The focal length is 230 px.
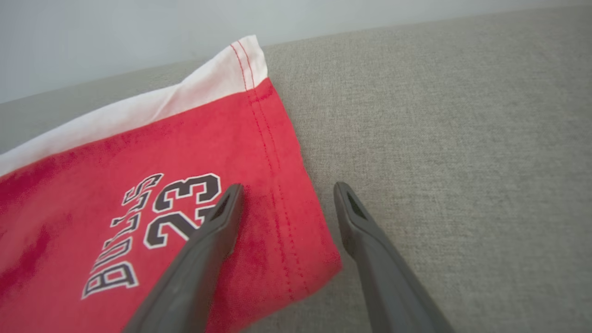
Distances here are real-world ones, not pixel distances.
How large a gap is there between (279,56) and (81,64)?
0.452 meters

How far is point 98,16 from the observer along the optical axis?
332 millimetres

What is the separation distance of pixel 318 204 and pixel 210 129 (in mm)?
100

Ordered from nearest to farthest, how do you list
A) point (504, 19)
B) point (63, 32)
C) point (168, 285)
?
point (168, 285), point (504, 19), point (63, 32)

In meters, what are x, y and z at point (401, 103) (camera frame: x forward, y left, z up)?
(0.142, -0.065, 0.051)

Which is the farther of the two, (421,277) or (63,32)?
(63,32)

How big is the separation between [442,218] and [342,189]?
1.84 inches

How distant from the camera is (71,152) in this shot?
0.172 m

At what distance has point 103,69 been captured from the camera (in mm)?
413

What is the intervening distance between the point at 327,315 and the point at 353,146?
0.286 feet

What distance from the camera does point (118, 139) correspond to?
173 mm

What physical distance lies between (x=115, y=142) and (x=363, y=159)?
18.6cm

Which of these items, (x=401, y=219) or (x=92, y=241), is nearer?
(x=401, y=219)

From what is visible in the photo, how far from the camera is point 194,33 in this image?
1.136ft

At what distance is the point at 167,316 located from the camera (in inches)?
2.22

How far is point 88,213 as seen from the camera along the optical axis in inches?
5.64

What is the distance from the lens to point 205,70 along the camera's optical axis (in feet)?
0.540

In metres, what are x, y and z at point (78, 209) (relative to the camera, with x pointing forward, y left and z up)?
(0.147, 0.148, -0.017)

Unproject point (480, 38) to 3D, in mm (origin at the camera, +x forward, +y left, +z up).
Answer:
(165, -139, 111)

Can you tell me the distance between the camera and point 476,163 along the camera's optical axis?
0.111 meters

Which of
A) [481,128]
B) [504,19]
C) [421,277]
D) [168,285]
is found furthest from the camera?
[504,19]

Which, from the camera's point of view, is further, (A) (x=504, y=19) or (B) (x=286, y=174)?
(A) (x=504, y=19)

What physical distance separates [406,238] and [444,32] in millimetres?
182
